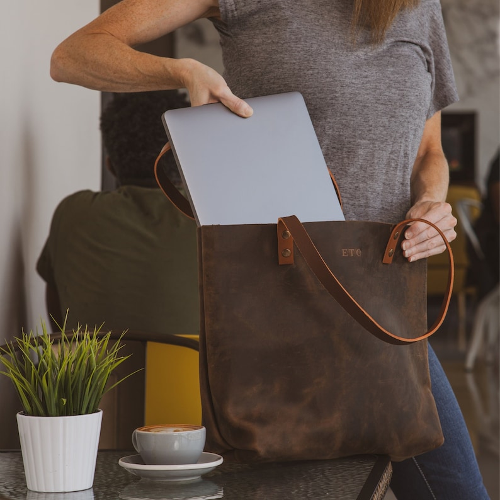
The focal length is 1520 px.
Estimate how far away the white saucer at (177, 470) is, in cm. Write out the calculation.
Opposite edges: (118, 464), (223, 461)
True size ≈ 14.0 cm
Size in pixels = √((223 - 118)² + (464 - 461)²) = 105 px
Depth = focal length × true size / size in pixels = 1520 × 14.0 / 105 = 202.7 cm
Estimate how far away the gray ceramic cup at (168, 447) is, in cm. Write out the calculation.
Opposite edges: (132, 443), (205, 443)
True size ≈ 9.8 cm
Size in pixels = 205 - 132 = 73 px
Depth = focal length × true size / size in pixels = 1520 × 9.8 / 73 = 204.1 cm
